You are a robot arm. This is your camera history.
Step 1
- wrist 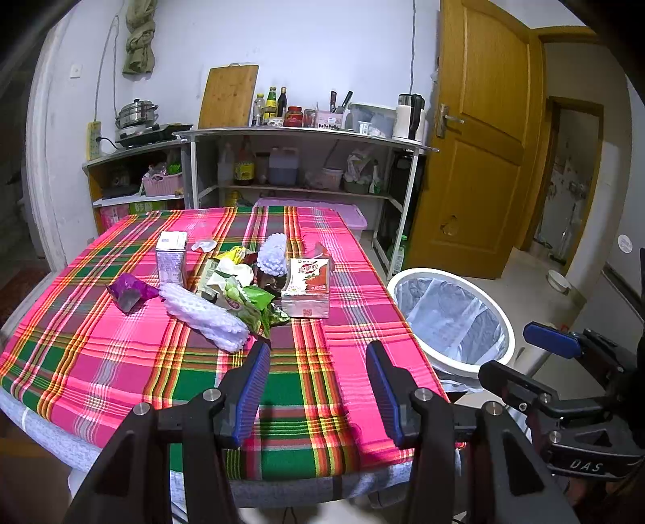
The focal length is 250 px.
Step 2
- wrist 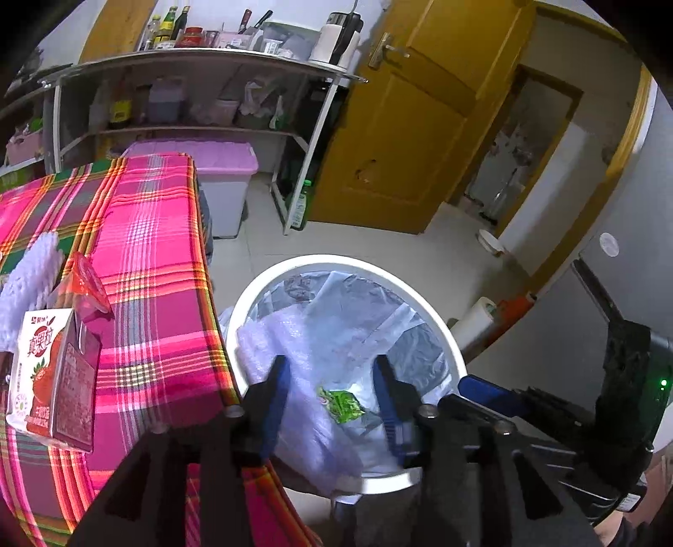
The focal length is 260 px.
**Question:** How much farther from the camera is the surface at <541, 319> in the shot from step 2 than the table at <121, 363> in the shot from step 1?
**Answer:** 0.327m

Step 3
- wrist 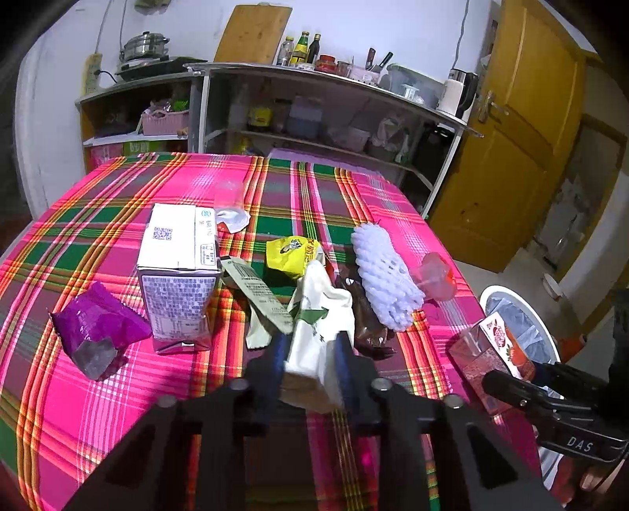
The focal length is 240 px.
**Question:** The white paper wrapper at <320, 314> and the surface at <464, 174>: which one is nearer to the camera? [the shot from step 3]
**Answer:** The white paper wrapper at <320, 314>

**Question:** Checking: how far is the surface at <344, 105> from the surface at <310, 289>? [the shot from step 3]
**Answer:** About 1.285m

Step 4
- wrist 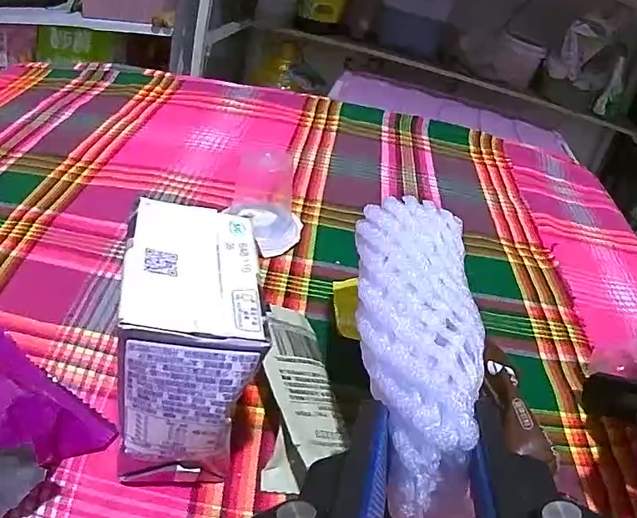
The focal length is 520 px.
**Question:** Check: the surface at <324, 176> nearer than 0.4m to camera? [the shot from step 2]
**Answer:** No

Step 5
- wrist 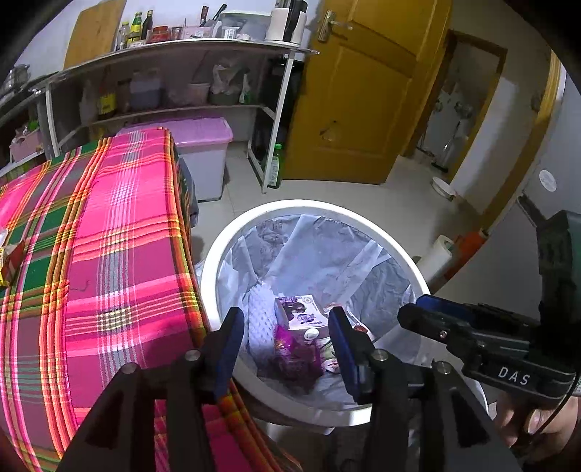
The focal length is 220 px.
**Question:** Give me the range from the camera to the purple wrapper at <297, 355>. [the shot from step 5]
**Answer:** About 0.209m

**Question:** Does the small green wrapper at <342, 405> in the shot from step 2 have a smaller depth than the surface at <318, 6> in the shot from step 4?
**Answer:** Yes

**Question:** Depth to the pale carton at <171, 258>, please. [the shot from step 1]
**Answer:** About 0.241m

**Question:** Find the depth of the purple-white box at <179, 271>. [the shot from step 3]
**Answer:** About 0.086m

